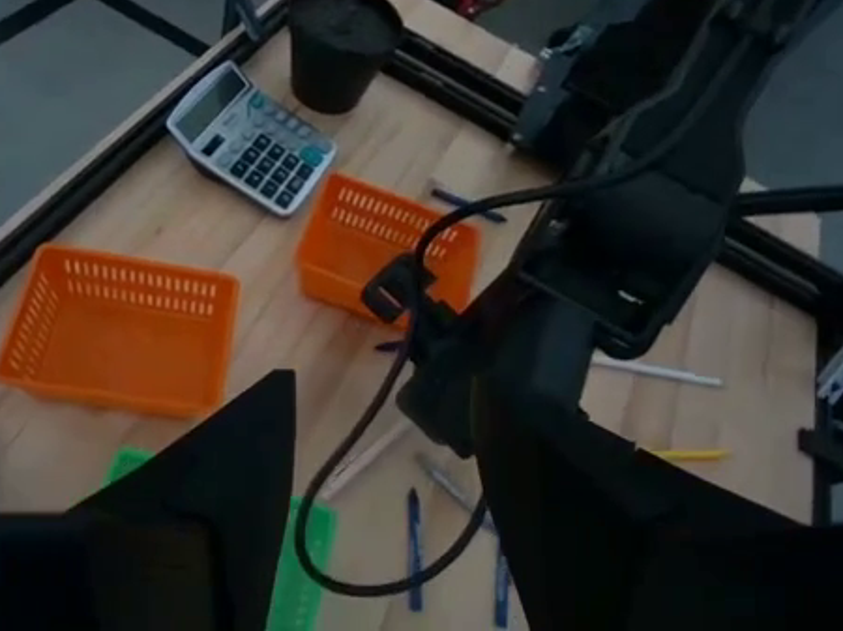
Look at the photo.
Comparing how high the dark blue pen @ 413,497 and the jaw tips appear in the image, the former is lower.
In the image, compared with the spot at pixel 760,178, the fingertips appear lower.
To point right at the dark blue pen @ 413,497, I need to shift 4.7 cm to the right and 25.7 cm down.
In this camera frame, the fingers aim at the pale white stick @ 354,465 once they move down.
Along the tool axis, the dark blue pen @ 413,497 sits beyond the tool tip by 30.3 cm.
